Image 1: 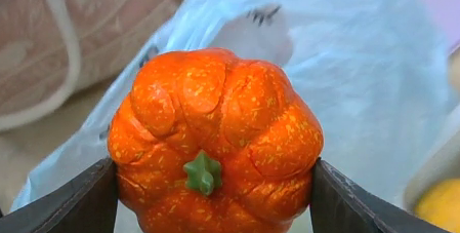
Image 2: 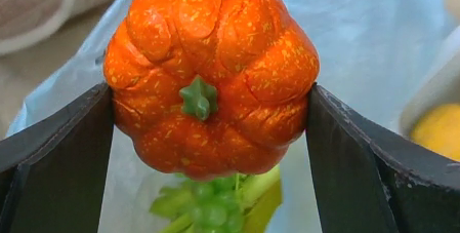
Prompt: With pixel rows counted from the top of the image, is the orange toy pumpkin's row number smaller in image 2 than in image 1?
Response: Yes.

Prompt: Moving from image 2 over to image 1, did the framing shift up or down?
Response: Up.

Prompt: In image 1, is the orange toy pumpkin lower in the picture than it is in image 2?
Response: Yes.

